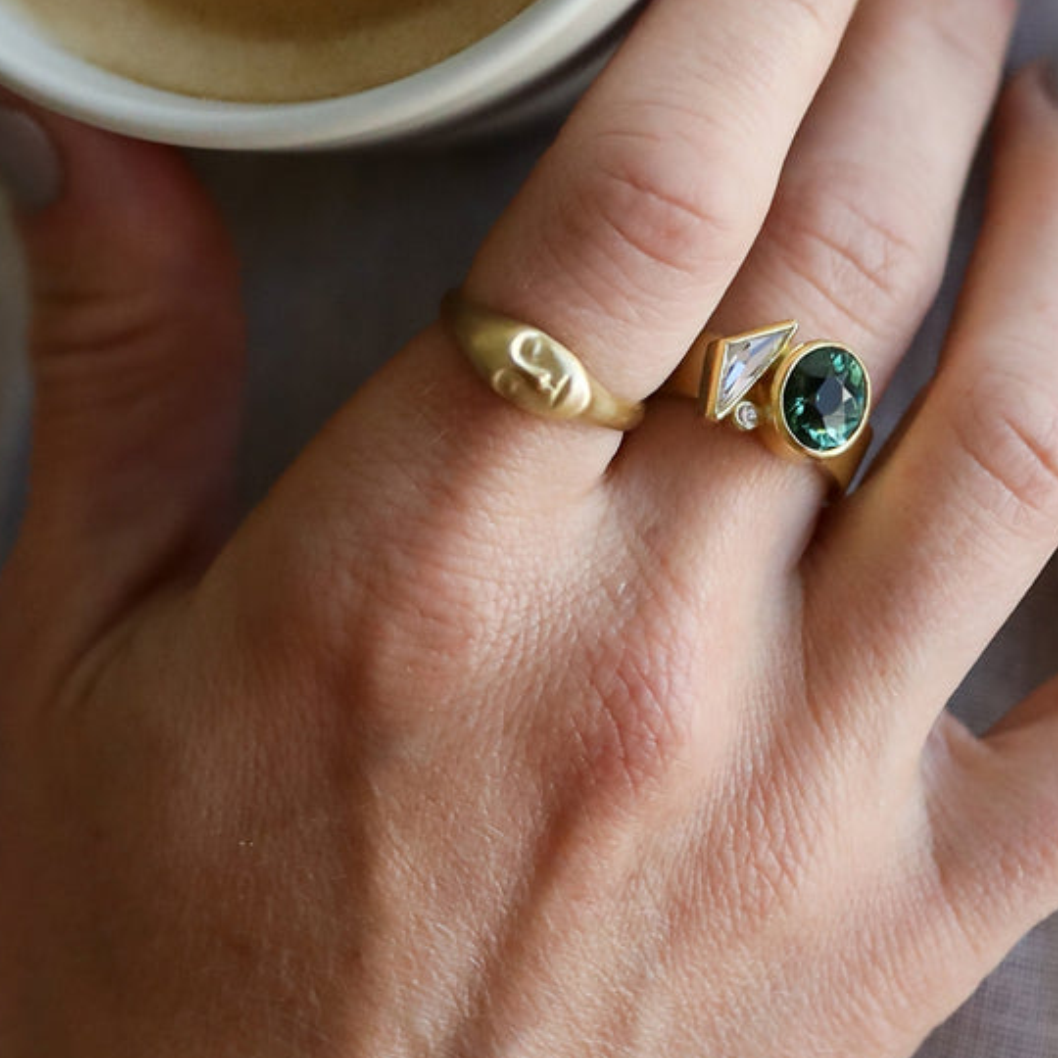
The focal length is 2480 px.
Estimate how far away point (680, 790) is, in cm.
23.8
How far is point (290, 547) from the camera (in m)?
0.238
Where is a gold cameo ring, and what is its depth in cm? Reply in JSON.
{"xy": [533, 369], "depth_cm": 22.7}
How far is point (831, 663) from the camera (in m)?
0.241
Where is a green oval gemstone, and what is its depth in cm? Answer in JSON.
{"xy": [825, 398], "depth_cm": 23.7}
